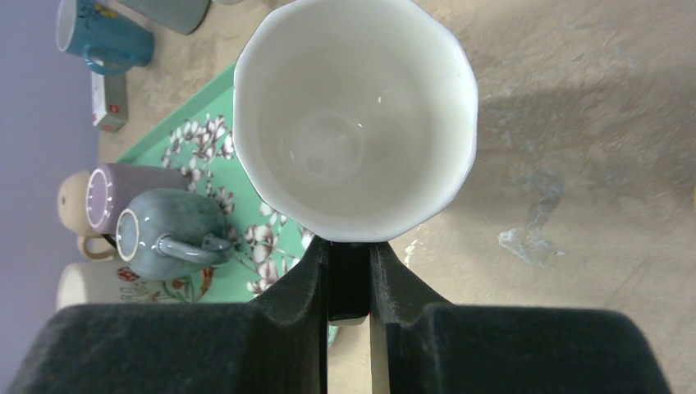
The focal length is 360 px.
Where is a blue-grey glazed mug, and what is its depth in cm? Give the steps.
Pixel: (172, 242)
Edge pixels: (158, 189), (183, 276)
Size in the image = sqrt((183 - 158)^2 + (276 - 189)^2) = 91 px
True size: about 9.2 cm
Distance = focal length * true size / size in the image = 360 * 9.2 / 91 = 36.4 cm
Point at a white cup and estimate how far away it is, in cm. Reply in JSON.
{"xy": [356, 92], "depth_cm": 13.7}
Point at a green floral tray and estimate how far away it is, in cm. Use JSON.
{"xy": [187, 145], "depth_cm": 46.3}
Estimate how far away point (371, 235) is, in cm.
11.5
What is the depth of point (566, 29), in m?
0.212
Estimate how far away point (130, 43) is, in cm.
51.9
